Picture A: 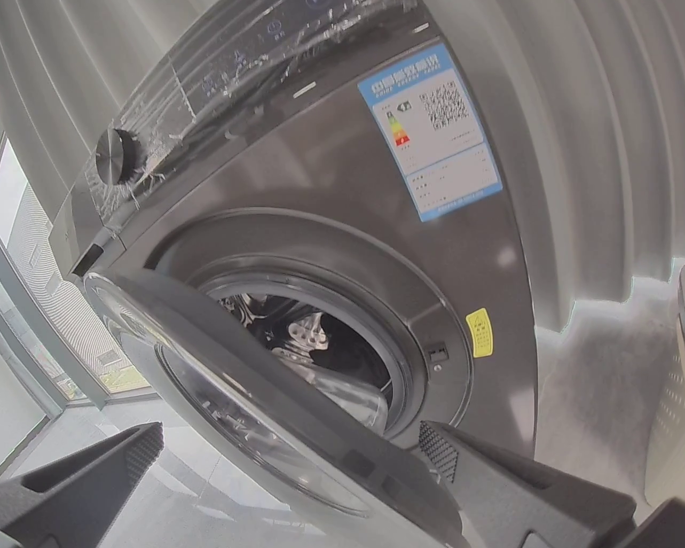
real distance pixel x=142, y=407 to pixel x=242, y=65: 203.4 cm
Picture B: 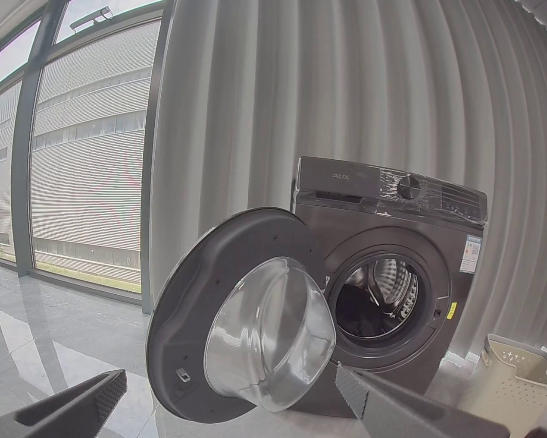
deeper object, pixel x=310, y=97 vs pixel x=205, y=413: pixel x=310, y=97
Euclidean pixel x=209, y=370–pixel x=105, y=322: 109.5 cm
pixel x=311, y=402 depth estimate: 62.1 cm
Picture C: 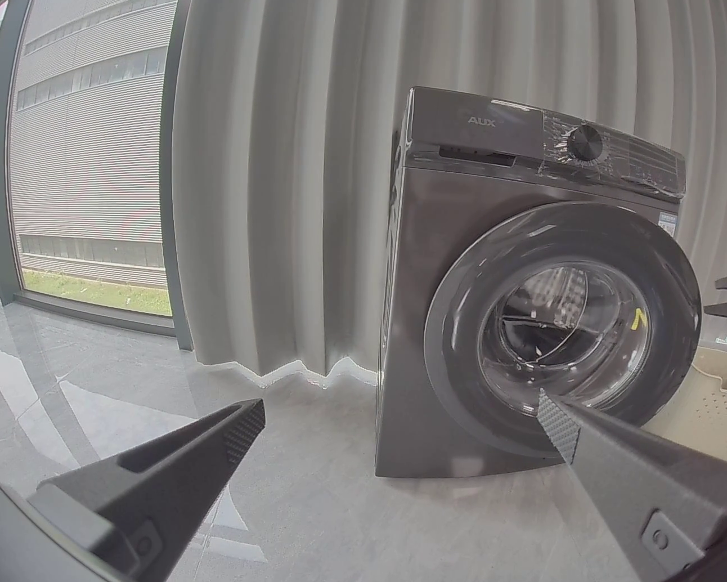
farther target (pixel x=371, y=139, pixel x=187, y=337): pixel x=187, y=337
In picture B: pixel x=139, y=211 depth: 123.0 cm
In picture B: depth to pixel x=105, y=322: 93.3 cm
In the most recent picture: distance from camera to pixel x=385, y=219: 81.7 cm
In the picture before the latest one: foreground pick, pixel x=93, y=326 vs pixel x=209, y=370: pixel x=209, y=370
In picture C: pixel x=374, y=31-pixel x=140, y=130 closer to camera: pixel x=374, y=31
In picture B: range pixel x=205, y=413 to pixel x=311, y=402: 50.7 cm
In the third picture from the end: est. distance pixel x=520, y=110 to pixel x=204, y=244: 29.0 cm
